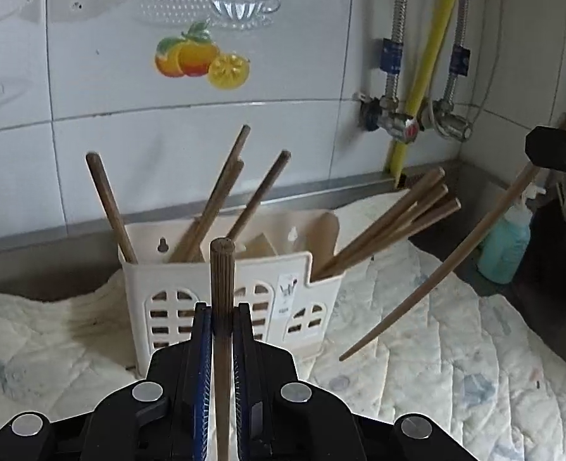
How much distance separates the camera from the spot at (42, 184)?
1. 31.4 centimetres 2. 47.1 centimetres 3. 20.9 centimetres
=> 1
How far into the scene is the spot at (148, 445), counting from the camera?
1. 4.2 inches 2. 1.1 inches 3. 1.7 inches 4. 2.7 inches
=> 4
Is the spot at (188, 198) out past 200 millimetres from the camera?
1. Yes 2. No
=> 1
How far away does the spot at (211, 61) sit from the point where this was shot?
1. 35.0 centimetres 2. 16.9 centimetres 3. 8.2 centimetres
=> 1
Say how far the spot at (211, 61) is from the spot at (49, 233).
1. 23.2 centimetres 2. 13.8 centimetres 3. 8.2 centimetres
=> 1
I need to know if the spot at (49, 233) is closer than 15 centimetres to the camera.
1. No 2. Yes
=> 1
